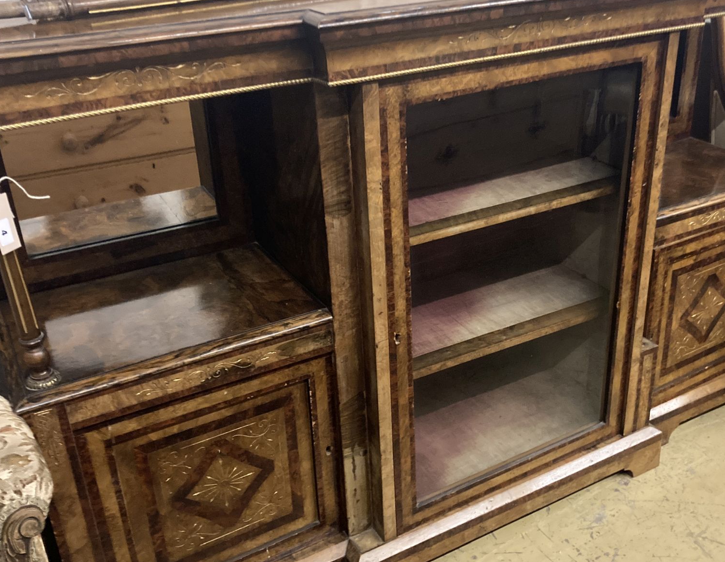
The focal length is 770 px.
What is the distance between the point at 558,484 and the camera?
1.44 meters

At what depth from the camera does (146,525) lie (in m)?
1.13

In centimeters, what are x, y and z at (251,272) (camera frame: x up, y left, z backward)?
(1, 18, -124)

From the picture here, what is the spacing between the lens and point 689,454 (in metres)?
1.61

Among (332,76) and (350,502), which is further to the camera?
(350,502)

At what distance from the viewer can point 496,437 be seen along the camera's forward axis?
4.68 feet

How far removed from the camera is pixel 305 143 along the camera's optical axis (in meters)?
1.04

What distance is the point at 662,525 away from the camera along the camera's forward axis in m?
1.44

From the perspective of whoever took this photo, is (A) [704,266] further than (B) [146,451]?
Yes

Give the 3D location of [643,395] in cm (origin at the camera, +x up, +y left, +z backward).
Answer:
(-22, -55, -149)

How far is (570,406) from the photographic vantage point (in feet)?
4.86

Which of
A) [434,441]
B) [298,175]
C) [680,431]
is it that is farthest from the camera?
[680,431]

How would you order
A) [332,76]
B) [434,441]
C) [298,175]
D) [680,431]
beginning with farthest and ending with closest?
[680,431] > [434,441] > [298,175] > [332,76]

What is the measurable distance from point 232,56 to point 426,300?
0.60 meters

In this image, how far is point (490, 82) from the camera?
3.46 ft

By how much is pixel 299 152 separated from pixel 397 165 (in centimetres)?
14

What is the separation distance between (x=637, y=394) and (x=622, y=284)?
268mm

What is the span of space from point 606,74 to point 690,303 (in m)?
0.56

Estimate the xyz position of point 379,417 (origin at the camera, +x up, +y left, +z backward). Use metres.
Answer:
(-0.21, -0.03, -1.19)

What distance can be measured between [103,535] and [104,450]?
14cm

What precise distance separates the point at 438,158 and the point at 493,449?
21.4 inches

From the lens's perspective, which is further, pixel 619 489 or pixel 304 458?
pixel 619 489

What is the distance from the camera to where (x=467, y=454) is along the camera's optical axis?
140 centimetres
